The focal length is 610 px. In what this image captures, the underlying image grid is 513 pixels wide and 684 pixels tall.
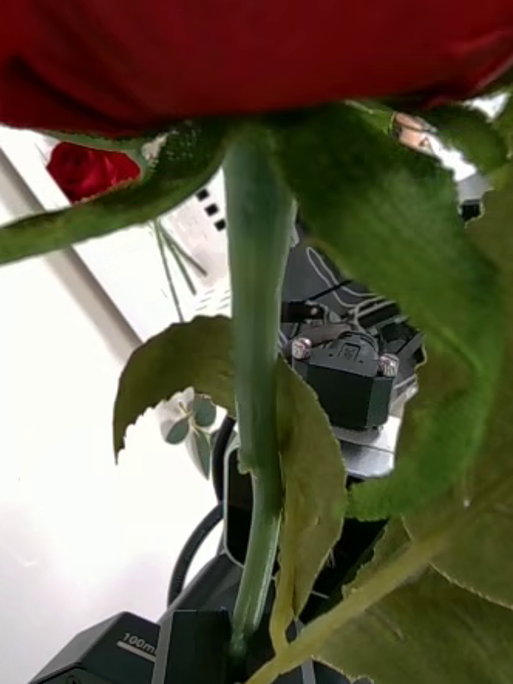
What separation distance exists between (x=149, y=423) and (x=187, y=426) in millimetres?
66

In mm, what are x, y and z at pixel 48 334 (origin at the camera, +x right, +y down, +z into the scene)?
(-197, -8, 568)

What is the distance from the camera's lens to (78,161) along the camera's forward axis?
2.080 feet

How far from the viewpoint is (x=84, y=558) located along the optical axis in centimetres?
50.2

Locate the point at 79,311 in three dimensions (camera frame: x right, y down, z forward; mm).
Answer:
(-183, -32, 622)

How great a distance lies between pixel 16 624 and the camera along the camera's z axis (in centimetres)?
42.5

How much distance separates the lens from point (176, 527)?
630mm

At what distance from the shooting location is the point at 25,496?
47.4cm

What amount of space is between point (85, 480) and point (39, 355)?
0.396 ft

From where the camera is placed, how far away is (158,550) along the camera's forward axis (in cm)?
58.8

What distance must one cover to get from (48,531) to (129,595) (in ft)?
0.339

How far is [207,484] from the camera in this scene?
2.327 ft

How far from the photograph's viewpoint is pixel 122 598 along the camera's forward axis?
1.718ft

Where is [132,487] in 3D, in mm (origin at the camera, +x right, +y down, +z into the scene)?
(-121, 141, 589)

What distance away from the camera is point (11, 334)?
0.526 metres
